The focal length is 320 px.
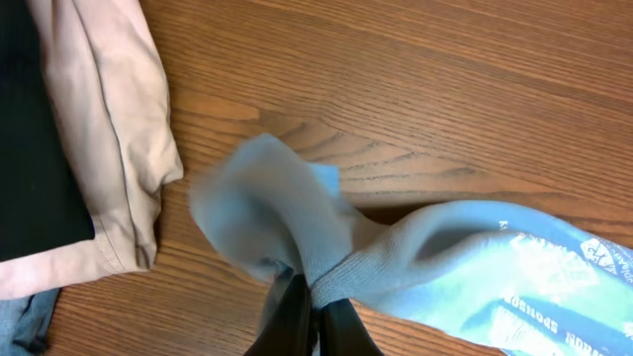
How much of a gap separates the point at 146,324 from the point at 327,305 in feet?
0.801

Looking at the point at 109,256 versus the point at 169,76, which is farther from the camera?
the point at 169,76

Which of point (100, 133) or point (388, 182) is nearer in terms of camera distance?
point (100, 133)

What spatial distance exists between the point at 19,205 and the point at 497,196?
32.5 centimetres

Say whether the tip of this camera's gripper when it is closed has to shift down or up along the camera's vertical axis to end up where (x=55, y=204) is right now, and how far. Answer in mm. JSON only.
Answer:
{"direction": "up", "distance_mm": 20}

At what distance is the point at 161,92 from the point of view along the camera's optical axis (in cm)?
22.5

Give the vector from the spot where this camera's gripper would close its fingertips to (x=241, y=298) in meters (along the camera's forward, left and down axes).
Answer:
(0.163, 0.060, 0.062)

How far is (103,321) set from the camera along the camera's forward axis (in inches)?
9.96

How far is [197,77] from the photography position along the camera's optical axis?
0.265 m

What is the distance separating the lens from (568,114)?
10.88 inches

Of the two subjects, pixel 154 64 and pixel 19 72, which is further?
pixel 154 64

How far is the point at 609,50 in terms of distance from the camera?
0.920 feet

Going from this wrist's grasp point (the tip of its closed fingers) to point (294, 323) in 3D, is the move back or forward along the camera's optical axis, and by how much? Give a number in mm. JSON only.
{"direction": "back", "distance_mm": 30}

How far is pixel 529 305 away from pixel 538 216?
7.0 centimetres

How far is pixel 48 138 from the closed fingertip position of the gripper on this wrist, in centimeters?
17.0

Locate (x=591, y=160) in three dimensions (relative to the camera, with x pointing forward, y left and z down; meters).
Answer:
(0.275, -0.238, -0.016)

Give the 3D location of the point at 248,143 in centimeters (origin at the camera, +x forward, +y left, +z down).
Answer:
(26.3, 5.6, -2.9)

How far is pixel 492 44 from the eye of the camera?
277mm

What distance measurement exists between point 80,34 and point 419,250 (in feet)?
0.893

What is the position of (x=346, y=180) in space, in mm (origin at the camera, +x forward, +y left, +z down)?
(266, -24, 1)

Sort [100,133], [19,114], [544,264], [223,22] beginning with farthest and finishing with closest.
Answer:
1. [223,22]
2. [544,264]
3. [100,133]
4. [19,114]

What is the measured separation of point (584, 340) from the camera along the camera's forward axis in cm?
24.9

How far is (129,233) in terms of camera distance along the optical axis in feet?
0.728

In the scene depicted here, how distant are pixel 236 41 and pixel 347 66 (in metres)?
0.095

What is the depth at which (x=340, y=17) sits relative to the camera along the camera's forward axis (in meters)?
0.272

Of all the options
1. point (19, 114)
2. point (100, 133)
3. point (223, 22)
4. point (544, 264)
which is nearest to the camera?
point (19, 114)

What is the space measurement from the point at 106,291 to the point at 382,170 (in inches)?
9.56
